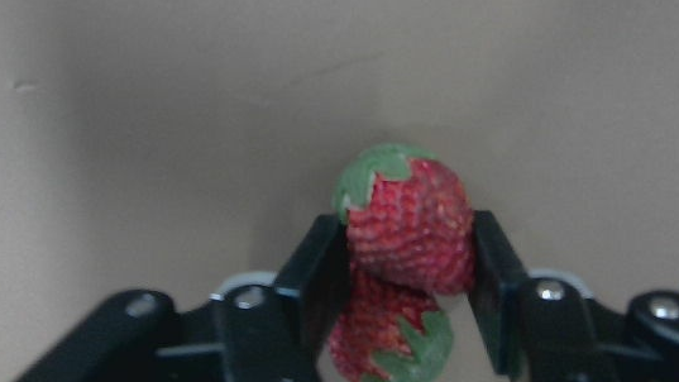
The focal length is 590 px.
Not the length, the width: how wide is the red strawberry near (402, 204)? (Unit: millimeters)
30 millimetres
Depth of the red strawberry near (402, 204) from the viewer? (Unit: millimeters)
130 millimetres
